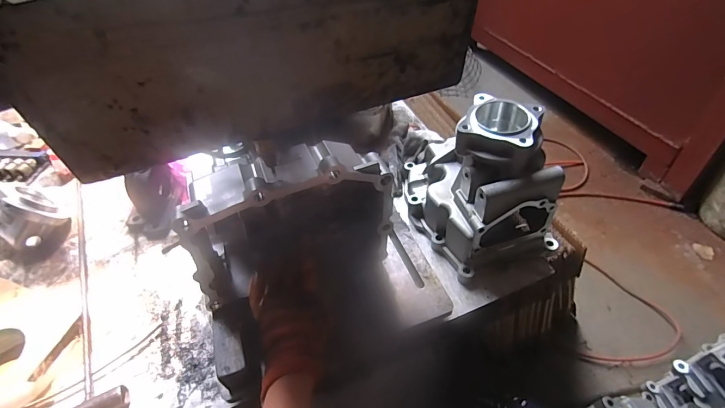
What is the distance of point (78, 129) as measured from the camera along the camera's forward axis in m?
0.222

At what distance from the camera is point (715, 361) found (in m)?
0.636

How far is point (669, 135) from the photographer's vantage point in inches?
47.99

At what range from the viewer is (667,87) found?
117.9 centimetres

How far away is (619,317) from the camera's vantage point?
42.82 inches

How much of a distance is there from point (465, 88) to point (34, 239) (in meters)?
1.659

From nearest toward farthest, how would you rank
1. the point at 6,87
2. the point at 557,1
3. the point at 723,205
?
the point at 6,87 < the point at 723,205 < the point at 557,1

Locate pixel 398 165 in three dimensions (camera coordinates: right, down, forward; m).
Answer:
(0.065, -0.070, 0.698)

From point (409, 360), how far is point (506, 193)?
18.60 inches

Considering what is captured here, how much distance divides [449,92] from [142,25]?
1.764 m

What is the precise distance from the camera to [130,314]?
0.558 m

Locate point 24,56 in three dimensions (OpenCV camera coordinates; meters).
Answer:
(-0.163, -0.071, 0.186)

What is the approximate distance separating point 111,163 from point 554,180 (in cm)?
46.6

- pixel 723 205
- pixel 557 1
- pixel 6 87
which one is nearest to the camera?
pixel 6 87

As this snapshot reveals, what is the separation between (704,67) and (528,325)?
89.3cm

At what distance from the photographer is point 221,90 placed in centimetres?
23.8

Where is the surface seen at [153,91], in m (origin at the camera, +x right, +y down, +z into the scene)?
(-0.119, -0.064, 0.221)

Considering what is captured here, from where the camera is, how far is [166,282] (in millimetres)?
596

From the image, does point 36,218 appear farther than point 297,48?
Yes

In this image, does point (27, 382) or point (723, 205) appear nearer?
point (27, 382)

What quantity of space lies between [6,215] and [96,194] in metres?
0.135

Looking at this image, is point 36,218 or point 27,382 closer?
point 27,382

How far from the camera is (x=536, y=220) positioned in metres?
0.603
